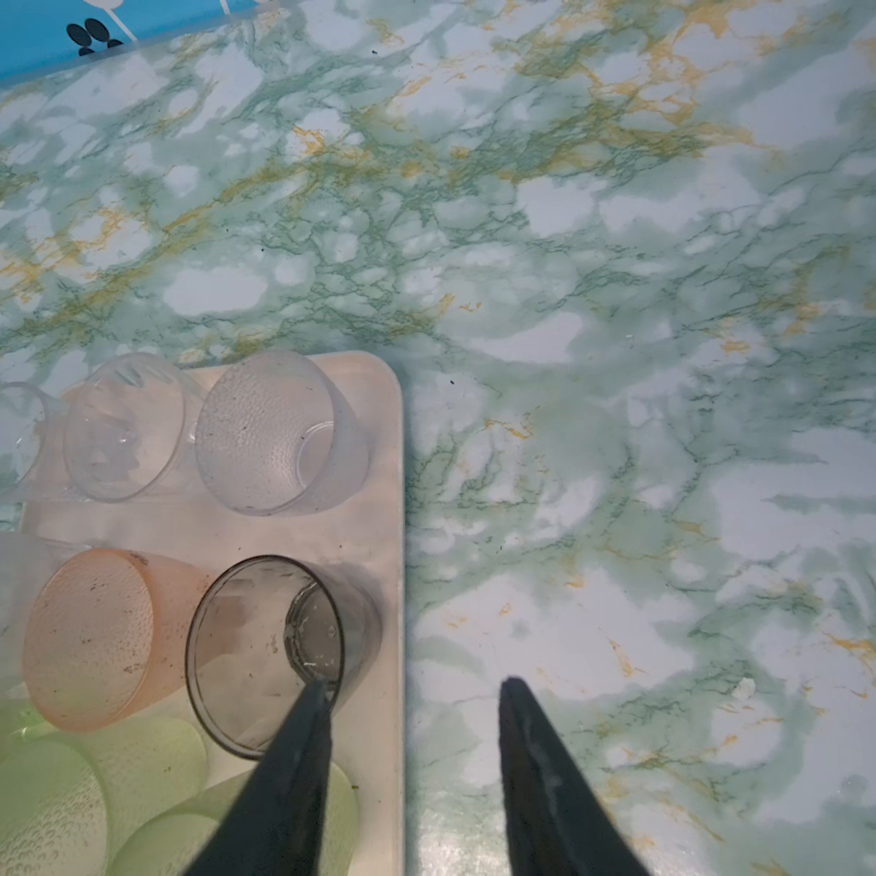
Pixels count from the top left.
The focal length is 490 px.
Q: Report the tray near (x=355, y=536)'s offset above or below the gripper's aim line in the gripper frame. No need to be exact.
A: down by 9 centimetres
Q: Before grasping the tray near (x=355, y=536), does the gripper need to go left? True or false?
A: true
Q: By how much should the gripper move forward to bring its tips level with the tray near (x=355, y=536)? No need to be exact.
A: roughly 16 centimetres
